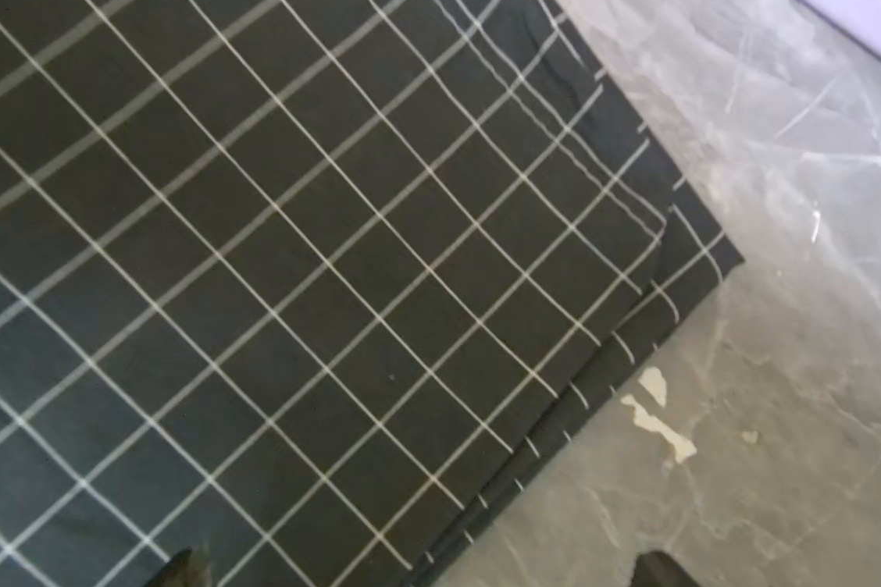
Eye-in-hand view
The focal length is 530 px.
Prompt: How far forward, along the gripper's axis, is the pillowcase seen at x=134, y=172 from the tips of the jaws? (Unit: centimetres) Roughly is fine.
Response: Around 6 cm

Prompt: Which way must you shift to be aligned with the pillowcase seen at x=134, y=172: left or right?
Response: Left

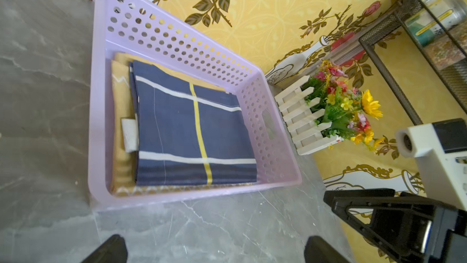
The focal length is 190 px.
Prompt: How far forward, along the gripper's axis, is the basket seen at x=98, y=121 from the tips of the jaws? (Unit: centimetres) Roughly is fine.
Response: Around 8 cm

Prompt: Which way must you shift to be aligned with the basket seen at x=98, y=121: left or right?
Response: Left

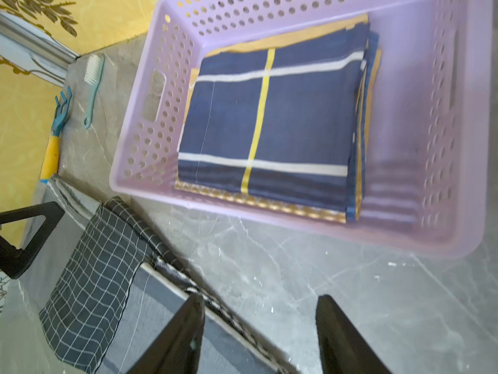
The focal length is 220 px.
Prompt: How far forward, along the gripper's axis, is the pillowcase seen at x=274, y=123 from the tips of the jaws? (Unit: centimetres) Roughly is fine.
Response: Around 17 cm

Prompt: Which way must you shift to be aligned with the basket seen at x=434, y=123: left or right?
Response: Right

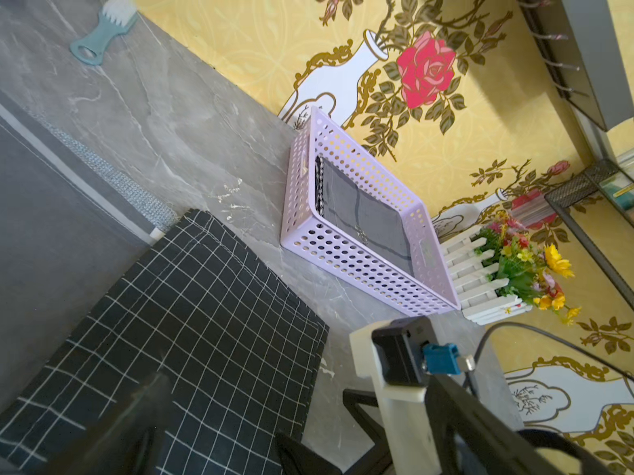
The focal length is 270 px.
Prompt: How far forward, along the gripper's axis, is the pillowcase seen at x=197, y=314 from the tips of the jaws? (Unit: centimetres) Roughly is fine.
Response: Around 13 cm

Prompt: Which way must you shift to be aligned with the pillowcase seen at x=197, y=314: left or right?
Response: Left

